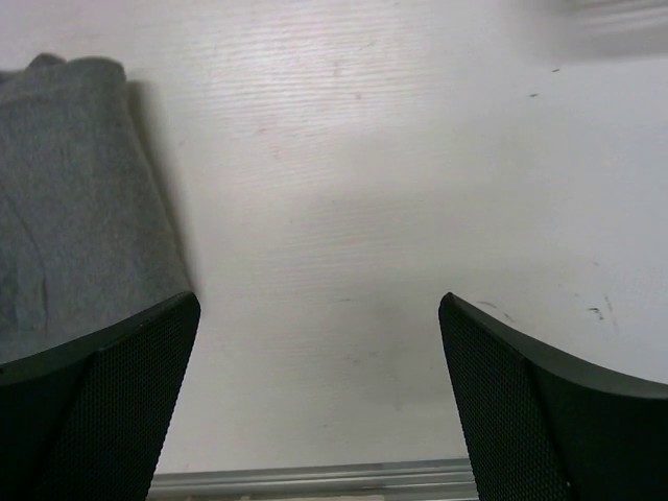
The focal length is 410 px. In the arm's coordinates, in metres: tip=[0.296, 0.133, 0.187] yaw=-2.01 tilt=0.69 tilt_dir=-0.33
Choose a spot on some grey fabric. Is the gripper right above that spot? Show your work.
Grey fabric: pixel (89, 256)
Going straight down, the gripper lands at: (346, 234)
Error right in the image ≈ -0.192 m
Error up in the image ≈ -0.016 m
Image right, in the arm's axes = (cos(yaw), sin(yaw)) = (cos(-2.01), sin(-2.01)) = (-0.425, -0.905)
Image up, in the arm's axes = (-sin(yaw), cos(yaw)) = (0.905, -0.425)
Move = error right × image right + error up × image up = -0.192 × (-0.425, -0.905) + (-0.016) × (0.905, -0.425) = (0.067, 0.181) m
Target = tip + move = (0.296, 0.133) + (0.067, 0.181) = (0.363, 0.314) m
Distance to move = √(0.067² + 0.181²) = 0.193 m
Lined up (within 0.02 m)? 0.193 ≥ 0.02, so no
